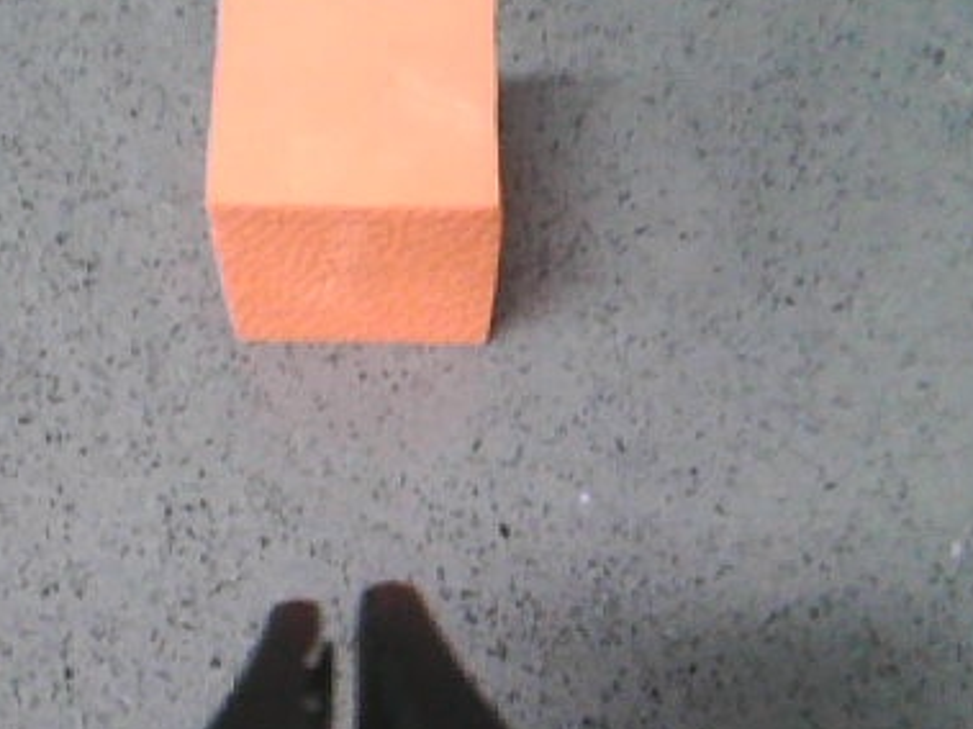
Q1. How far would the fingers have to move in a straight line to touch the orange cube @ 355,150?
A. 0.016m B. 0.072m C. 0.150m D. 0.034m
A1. C. 0.150m

